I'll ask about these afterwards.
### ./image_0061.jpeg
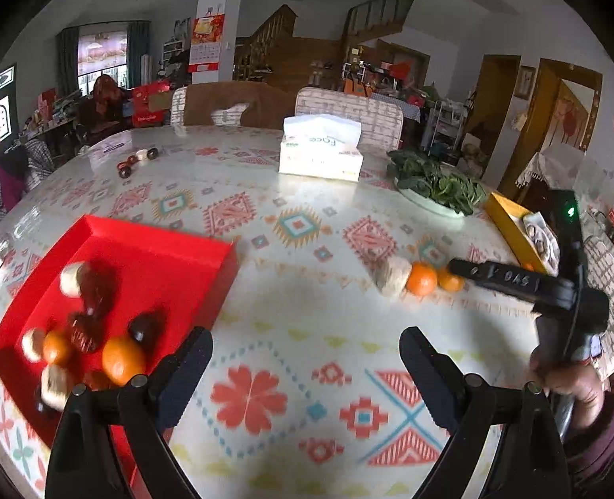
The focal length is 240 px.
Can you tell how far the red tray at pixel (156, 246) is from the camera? Around 22.4 centimeters
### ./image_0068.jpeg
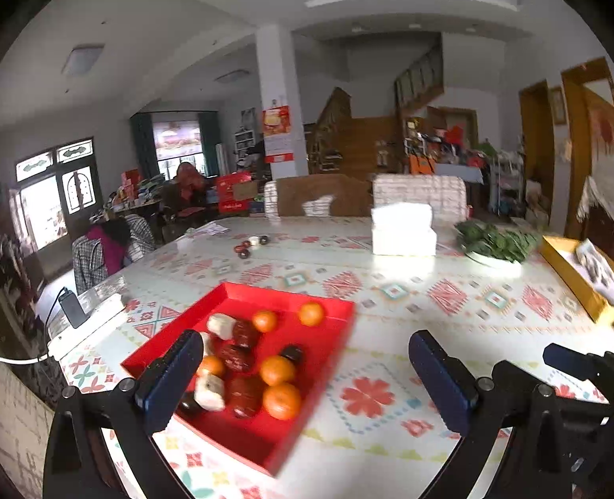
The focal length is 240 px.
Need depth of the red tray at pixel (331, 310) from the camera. Around 32.7 centimeters
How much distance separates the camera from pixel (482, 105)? Around 310.6 centimeters
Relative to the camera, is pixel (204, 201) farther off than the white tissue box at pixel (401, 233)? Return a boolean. True
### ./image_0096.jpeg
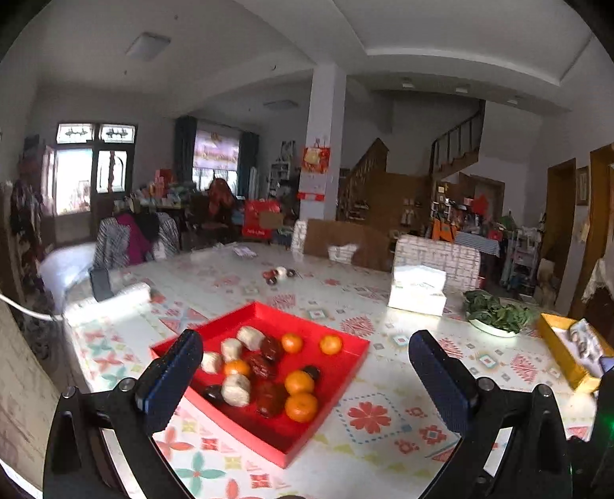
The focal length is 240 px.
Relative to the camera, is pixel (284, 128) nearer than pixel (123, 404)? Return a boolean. False
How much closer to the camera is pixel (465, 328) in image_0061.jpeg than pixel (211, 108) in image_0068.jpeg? 562.4 centimeters
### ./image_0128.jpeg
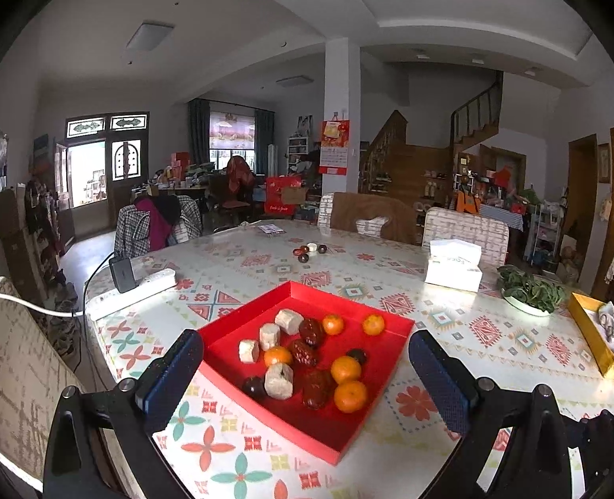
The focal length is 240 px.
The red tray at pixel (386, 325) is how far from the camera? Around 34.6 centimeters
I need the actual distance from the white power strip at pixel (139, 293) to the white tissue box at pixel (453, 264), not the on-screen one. Around 67.1 centimeters
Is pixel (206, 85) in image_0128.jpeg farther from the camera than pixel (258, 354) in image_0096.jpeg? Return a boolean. True
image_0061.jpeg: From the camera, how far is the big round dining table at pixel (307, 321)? Around 20.0 centimeters
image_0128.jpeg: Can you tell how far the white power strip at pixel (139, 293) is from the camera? Around 39.5 centimeters
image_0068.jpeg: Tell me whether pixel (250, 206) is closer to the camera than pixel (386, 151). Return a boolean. True
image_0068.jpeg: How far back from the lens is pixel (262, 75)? Around 230.2 centimeters
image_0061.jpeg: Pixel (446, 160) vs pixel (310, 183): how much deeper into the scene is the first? Around 272.2 centimeters
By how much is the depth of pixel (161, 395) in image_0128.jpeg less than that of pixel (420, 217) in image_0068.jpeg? 42.7 centimeters
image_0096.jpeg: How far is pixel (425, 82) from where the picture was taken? Around 264.3 centimeters
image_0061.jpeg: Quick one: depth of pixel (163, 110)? Around 193.8 centimeters
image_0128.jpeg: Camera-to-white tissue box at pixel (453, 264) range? Around 47.8 centimeters
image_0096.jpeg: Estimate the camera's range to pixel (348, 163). Around 500.4 centimeters
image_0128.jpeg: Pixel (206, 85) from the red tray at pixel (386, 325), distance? Around 505.1 centimeters
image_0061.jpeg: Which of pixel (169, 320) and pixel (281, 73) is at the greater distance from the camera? Pixel (281, 73)
